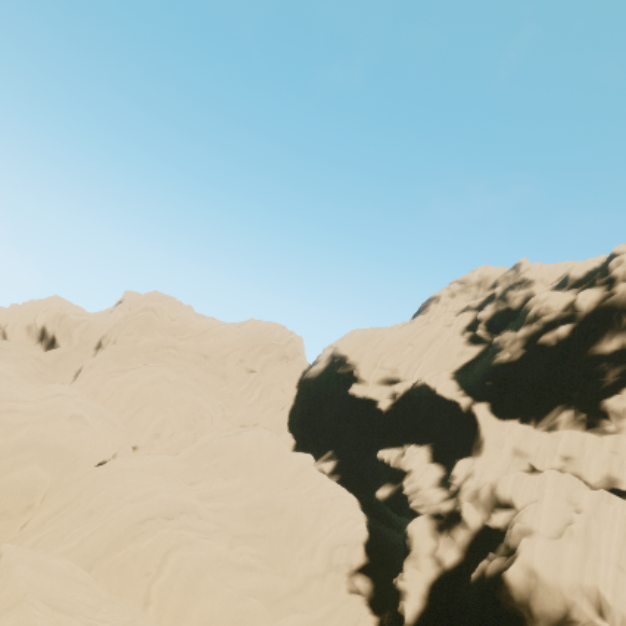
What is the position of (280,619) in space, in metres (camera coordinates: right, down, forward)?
(-1.83, 16.95, 27.51)

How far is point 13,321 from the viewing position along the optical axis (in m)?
46.8

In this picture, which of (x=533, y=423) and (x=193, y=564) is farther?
(x=533, y=423)

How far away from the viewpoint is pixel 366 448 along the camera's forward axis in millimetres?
42160

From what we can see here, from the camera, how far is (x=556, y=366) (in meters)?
31.9

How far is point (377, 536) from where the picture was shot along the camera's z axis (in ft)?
111

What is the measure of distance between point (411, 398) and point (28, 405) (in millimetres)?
28548

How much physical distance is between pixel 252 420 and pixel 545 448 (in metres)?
26.0

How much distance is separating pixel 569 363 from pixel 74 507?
3088 cm

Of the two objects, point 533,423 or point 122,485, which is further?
point 533,423

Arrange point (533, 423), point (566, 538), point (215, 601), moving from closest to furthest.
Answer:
point (566, 538)
point (215, 601)
point (533, 423)

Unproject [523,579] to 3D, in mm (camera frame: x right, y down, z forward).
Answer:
(9796, 12361, 23183)

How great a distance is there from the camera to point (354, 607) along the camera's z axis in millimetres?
28897

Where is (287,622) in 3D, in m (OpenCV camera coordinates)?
(-1.43, 17.13, 27.57)

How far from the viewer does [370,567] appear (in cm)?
3149

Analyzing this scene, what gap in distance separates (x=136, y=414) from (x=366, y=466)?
1972 centimetres

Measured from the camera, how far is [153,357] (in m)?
43.7

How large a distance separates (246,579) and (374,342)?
26.5m

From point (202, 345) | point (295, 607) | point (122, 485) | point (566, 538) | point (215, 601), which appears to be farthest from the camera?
point (202, 345)

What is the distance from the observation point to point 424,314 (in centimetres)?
5693

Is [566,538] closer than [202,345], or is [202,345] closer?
[566,538]

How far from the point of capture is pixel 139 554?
2378 cm

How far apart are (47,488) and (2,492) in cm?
261
